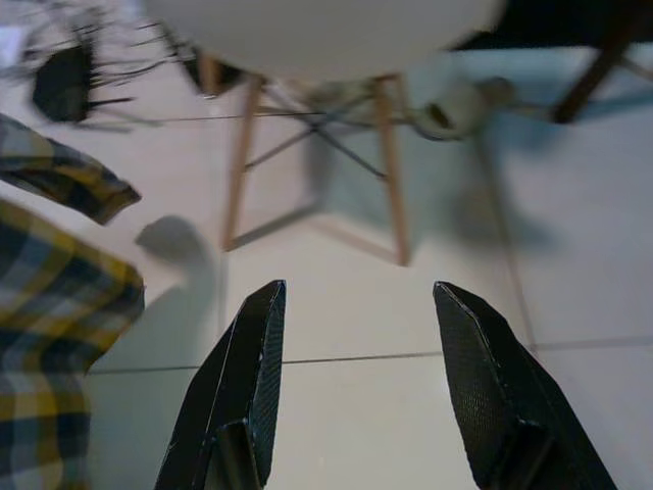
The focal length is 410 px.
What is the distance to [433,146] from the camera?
951 millimetres

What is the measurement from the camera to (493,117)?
3.237ft

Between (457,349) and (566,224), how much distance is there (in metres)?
0.892

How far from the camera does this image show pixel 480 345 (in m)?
0.083

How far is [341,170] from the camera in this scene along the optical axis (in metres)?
0.932

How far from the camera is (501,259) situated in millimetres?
824

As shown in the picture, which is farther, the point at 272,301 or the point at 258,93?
the point at 258,93

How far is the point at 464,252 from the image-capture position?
0.833m

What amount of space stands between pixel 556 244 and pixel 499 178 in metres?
0.183

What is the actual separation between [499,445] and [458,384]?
23mm

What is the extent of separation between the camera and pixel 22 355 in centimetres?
54.0

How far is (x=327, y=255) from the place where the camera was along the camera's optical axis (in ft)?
2.745

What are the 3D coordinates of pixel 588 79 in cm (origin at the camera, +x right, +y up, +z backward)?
(54.5, 33.6, -85.8)

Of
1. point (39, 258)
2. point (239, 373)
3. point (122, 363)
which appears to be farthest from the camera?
point (122, 363)

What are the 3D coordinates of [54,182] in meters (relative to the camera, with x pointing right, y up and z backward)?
(-0.425, 0.090, -0.639)

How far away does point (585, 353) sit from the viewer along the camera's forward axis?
76.4 cm

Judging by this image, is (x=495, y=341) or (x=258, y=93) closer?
(x=495, y=341)

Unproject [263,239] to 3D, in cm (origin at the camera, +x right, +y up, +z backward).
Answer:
(-13.2, 0.1, -85.9)

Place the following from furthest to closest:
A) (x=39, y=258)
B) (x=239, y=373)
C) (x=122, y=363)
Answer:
(x=122, y=363), (x=39, y=258), (x=239, y=373)

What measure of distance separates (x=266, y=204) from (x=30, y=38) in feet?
3.024

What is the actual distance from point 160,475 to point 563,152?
41.80 inches

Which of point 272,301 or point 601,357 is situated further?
point 601,357
